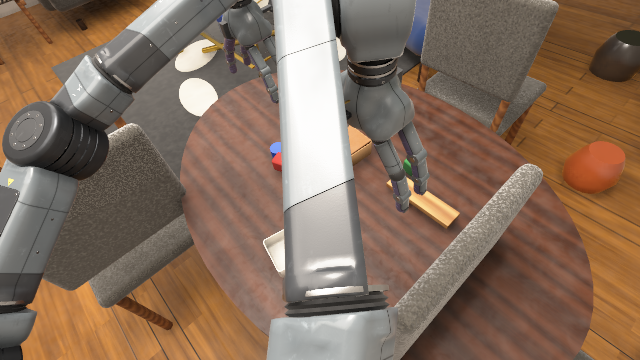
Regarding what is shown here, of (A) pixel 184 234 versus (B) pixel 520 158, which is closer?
(B) pixel 520 158

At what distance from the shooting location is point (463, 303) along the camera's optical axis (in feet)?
2.70

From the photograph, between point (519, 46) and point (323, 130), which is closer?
point (323, 130)

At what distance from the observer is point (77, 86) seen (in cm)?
50.9

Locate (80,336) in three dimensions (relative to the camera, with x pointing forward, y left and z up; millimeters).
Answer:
(1600, 1169, -764)

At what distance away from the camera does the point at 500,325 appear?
30.89 inches

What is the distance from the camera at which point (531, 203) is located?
0.97 meters

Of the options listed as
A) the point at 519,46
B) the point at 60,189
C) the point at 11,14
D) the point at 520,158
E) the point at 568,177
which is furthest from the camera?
the point at 11,14

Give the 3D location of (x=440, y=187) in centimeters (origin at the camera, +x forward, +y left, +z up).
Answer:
(103.4, -38.0, -2.4)

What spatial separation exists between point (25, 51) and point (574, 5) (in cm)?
539.0

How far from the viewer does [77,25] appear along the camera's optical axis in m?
3.67

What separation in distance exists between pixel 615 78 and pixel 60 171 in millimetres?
3129

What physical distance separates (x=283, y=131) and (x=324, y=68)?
0.211 feet

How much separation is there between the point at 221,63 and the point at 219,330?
2237mm

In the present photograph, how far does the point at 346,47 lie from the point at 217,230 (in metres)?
0.81

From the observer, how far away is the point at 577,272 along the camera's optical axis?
33.14 inches

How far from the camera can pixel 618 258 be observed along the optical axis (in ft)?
5.19

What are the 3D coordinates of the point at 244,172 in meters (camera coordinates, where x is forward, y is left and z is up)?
(1.149, 0.265, 0.026)

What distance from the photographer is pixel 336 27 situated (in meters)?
0.33

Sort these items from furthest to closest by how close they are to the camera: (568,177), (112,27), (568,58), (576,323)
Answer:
(112,27), (568,58), (568,177), (576,323)

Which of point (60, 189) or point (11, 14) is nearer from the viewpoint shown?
point (60, 189)

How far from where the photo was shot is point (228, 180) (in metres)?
1.14

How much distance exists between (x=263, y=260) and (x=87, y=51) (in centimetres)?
349.7
